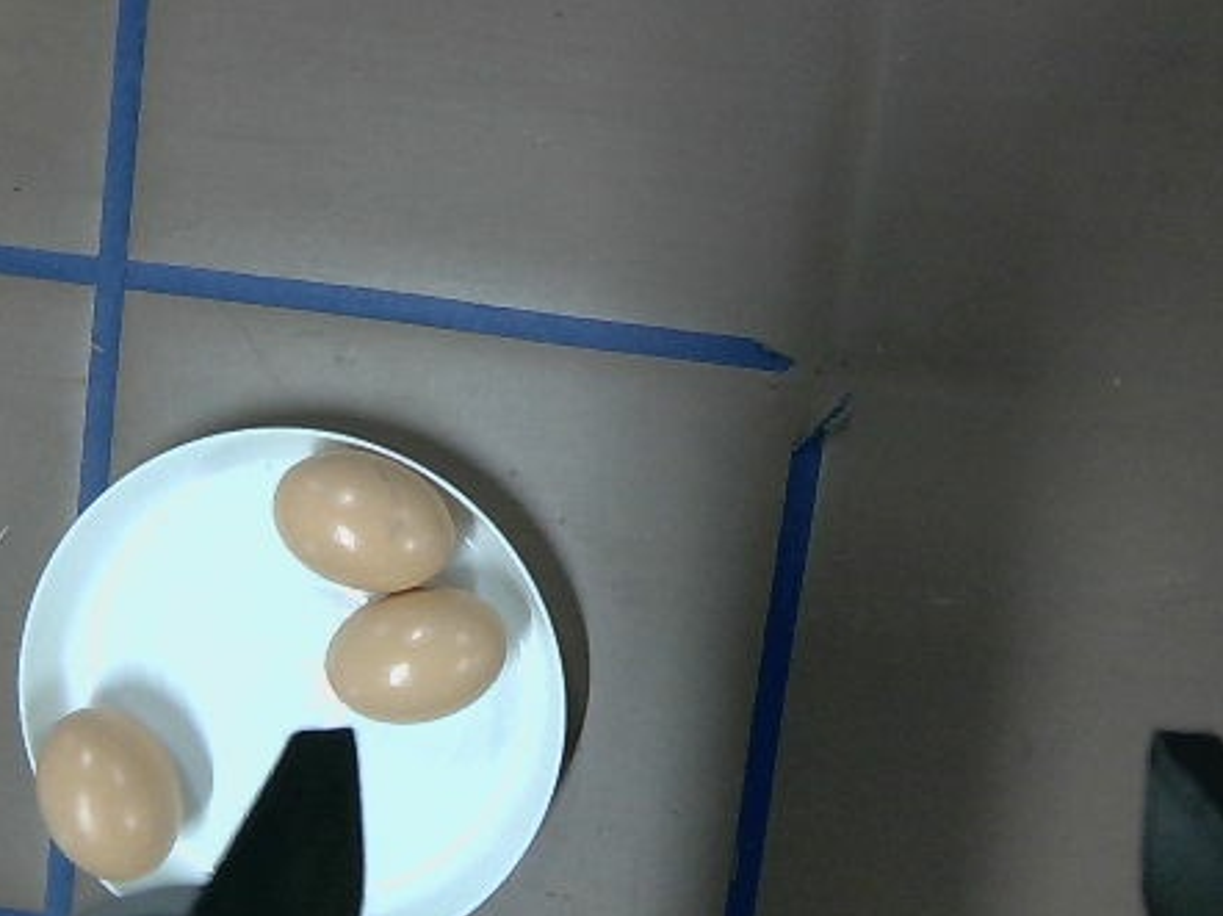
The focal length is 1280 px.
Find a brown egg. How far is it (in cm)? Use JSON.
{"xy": [355, 513], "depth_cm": 39.8}
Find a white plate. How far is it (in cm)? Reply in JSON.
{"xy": [178, 612], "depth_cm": 43.6}
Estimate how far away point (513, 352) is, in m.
0.423
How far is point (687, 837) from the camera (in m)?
0.434
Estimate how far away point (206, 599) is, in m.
0.435
